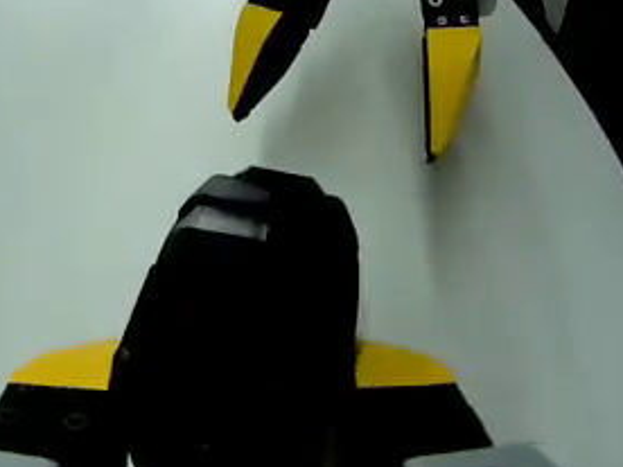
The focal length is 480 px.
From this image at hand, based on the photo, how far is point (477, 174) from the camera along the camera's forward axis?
24.3 centimetres

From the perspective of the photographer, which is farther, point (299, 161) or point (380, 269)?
point (299, 161)

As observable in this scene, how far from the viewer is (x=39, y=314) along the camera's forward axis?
0.512 ft

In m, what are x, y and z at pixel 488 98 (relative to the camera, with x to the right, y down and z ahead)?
(0.119, -0.084, 0.291)

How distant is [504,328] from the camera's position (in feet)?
0.618

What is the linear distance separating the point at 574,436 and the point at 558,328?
2.01 inches

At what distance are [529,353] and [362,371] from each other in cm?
11.6

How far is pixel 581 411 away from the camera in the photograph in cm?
16.7

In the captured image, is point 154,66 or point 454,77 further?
point 154,66

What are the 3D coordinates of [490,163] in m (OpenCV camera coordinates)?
(0.100, -0.035, 0.251)

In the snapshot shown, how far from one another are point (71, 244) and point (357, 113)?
16.4cm

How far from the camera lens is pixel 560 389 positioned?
17.3cm

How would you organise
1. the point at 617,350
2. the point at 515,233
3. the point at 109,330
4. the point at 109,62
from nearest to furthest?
the point at 109,330 → the point at 617,350 → the point at 515,233 → the point at 109,62

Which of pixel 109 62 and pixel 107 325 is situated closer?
pixel 107 325

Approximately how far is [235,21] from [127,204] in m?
0.177

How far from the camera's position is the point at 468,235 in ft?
0.710

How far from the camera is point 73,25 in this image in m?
0.274

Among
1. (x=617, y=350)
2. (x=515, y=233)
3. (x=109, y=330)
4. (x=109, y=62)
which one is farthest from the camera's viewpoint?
(x=109, y=62)

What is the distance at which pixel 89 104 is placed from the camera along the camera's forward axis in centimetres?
22.8

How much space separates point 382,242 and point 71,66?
20.5cm

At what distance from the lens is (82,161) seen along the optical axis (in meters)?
0.204

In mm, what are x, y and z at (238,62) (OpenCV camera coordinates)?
(-30, -70, 185)

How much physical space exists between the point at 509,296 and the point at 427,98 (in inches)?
3.73
